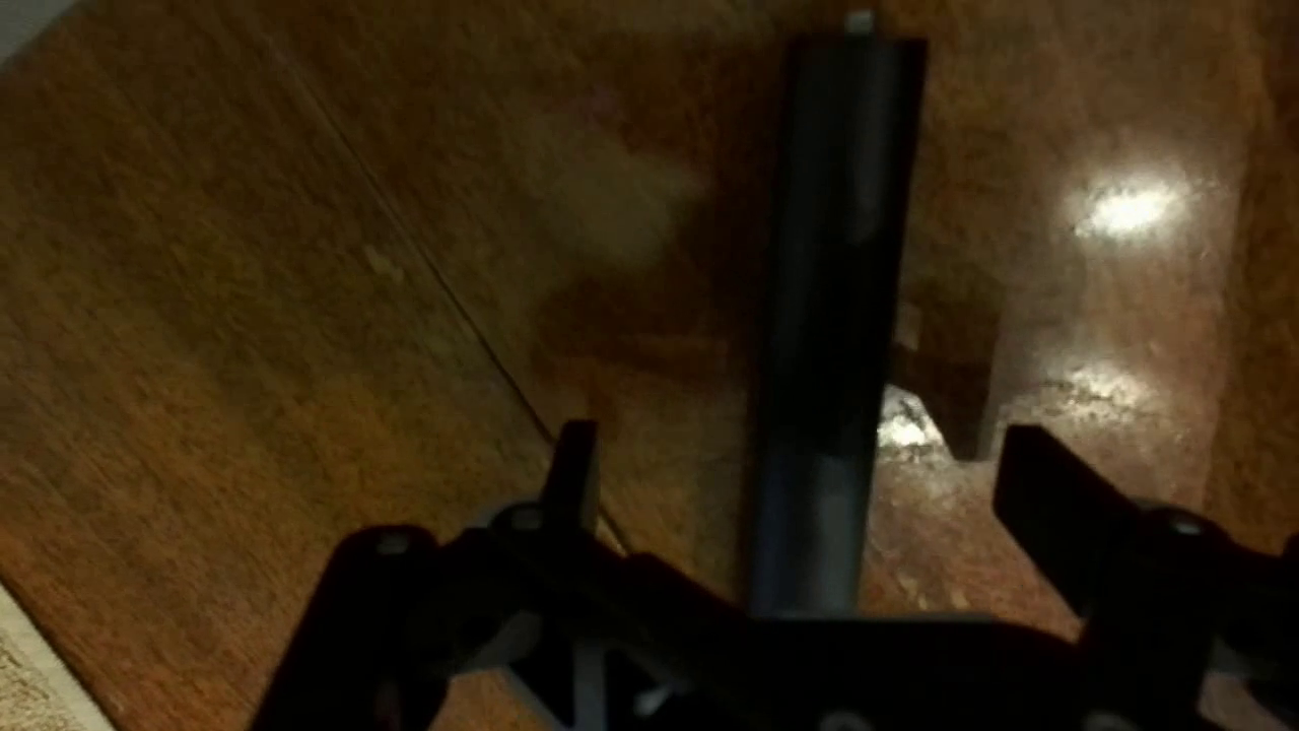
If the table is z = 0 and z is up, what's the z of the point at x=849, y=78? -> around 1.6cm
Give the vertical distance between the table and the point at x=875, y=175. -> around 1.6cm
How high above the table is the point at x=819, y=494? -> around 1.6cm
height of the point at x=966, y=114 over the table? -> around 0.0cm
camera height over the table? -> around 15.7cm
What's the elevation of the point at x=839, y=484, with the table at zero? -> around 1.5cm
